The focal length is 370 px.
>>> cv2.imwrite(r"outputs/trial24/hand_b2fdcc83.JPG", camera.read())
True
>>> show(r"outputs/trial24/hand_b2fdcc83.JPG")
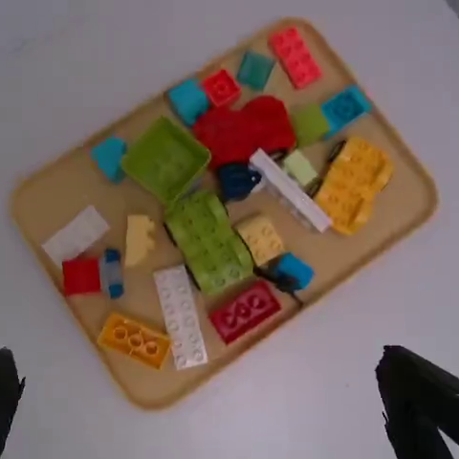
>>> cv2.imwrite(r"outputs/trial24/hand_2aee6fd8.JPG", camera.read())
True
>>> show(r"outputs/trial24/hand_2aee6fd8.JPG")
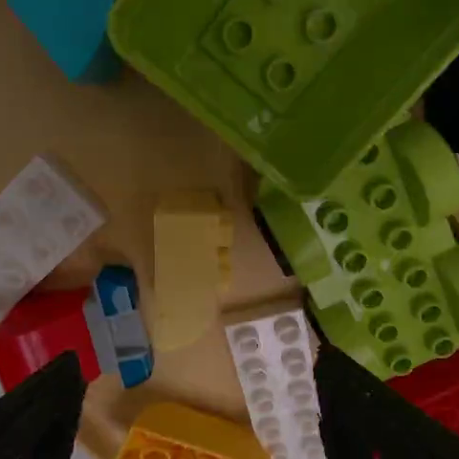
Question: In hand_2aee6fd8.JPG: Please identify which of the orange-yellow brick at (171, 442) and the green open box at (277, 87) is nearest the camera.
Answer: the green open box

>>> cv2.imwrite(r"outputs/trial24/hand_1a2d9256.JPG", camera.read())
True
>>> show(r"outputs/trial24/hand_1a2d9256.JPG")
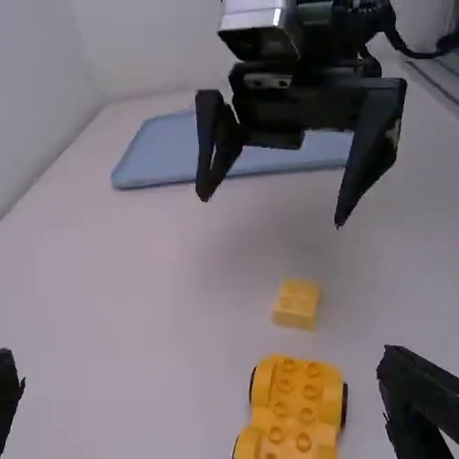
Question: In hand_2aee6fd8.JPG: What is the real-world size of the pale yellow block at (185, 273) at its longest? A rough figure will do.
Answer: 5 cm

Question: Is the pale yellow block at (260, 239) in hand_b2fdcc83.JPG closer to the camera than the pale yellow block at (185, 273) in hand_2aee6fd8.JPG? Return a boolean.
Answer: false

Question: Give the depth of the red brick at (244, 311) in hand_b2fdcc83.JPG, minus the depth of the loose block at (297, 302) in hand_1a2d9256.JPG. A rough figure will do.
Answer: 5 cm

